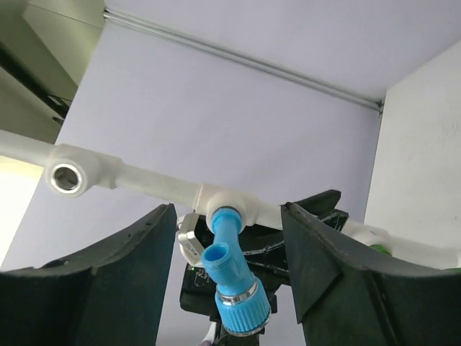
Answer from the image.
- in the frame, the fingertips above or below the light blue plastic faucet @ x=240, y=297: Above.
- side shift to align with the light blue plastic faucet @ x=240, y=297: Right: 0.8 cm.
